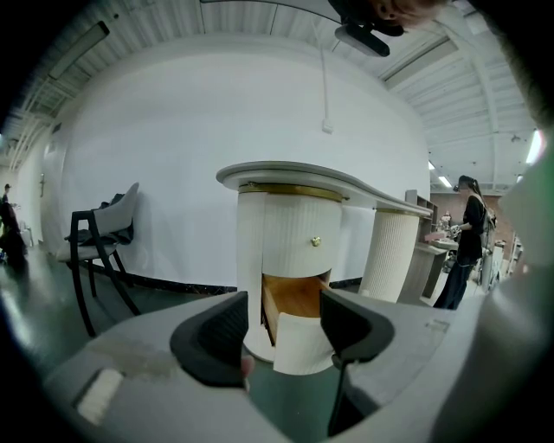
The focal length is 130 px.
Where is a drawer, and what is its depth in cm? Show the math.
Pixel: (293, 219)
Endpoints: (299, 276), (304, 195)
Size in pixels = √((304 - 299)² + (276 - 195)²) = 81 px
Physical size ≈ 21.4 cm
Depth = focal length × physical size / size in pixels = 130 × 21.4 / 81 = 34.3 cm
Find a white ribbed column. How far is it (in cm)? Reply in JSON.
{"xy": [395, 229], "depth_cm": 58.8}
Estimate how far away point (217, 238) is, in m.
0.782
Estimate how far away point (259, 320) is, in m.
0.393
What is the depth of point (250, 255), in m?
0.366
